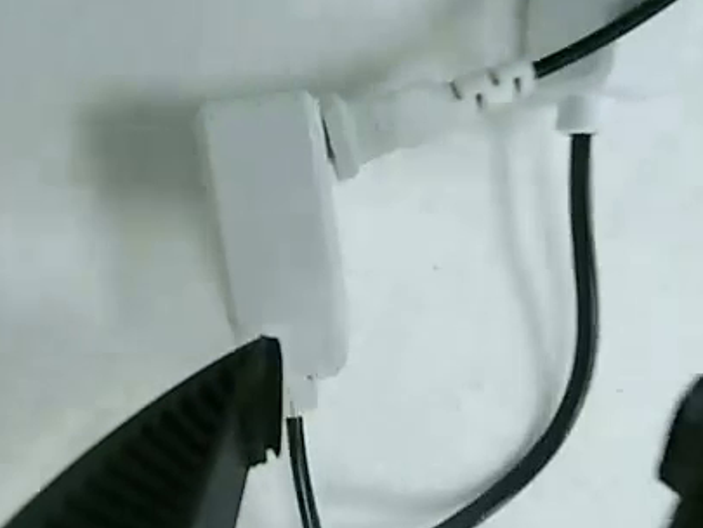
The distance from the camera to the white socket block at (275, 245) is 16.0 centimeters.
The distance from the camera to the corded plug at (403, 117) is 16.5 centimeters.
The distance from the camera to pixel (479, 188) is 17.3 centimeters.
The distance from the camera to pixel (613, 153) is 18.3 centimeters.
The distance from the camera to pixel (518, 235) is 17.8 centimeters.
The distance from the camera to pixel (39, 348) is 14.8 centimeters.
